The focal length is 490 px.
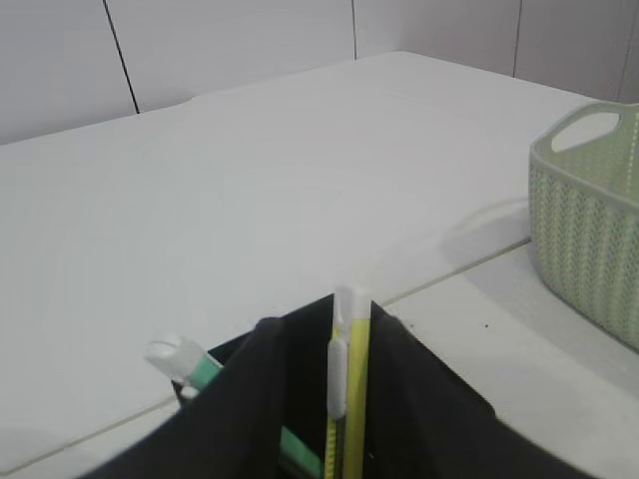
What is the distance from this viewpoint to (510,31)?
106.6 cm

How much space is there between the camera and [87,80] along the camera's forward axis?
2.390ft

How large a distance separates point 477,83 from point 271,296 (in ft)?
1.72

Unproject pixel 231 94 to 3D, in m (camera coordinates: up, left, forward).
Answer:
(0.209, 0.144, 0.799)

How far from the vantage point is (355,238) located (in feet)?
1.33

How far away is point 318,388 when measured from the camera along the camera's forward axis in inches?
7.34

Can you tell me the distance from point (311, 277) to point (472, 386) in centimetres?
14.0

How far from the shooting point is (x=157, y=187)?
525mm

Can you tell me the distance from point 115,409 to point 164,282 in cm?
11.5

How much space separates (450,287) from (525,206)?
134 mm

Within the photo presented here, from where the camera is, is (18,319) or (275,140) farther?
(275,140)

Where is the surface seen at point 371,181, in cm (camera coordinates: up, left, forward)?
(4.2, -5.2, 49.1)

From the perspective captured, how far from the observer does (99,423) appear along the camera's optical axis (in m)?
0.27

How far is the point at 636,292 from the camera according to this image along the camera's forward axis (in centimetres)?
25.3

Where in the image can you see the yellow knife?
(354, 399)

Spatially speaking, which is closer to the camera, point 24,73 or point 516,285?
point 516,285

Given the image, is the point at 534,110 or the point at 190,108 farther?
the point at 190,108

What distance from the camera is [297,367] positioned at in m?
0.18
